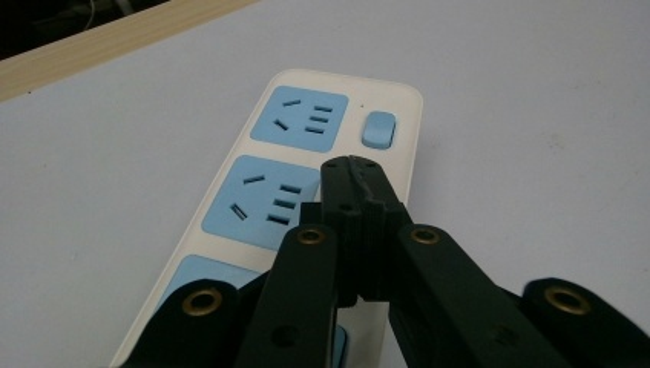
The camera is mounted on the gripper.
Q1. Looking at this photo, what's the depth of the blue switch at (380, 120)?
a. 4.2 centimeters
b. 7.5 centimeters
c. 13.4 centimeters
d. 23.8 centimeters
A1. c

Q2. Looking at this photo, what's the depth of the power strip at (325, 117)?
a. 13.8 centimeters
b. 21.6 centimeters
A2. a

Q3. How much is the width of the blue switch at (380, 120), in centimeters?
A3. 1.1 centimeters.

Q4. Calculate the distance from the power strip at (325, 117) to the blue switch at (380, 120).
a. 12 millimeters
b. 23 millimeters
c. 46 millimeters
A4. b

